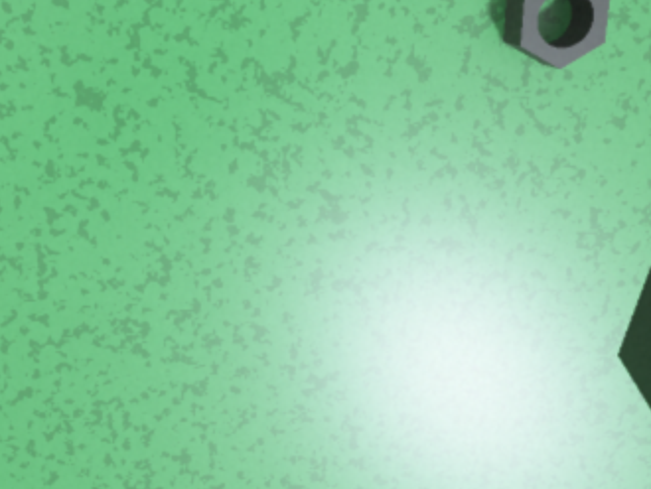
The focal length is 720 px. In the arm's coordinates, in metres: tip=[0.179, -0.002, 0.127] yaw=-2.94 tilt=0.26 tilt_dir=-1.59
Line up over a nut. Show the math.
Nut: pixel (578, 28)
Where the gripper would land: (225, 156)
Offset right in the picture ≈ 0.067 m
Offset up in the picture ≈ 0.026 m
Picture right, in the arm's axes = (cos(yaw), sin(yaw)) = (cos(-2.94), sin(-2.94)) = (-0.980, -0.200)
Picture up, in the arm's axes = (-sin(yaw), cos(yaw)) = (0.200, -0.980)
Move = offset right · picture right + offset up · picture up = 0.067 · (-0.980, -0.200) + 0.026 · (0.200, -0.980) = (-0.060, -0.039) m
Target = tip + move = (0.179, -0.002) + (-0.060, -0.039) = (0.119, -0.041) m
Length of the move = √((-0.060)² + (-0.039)²) = 0.072 m
Already lined up (within 0.02 m)? 0.072 ≥ 0.02, so no
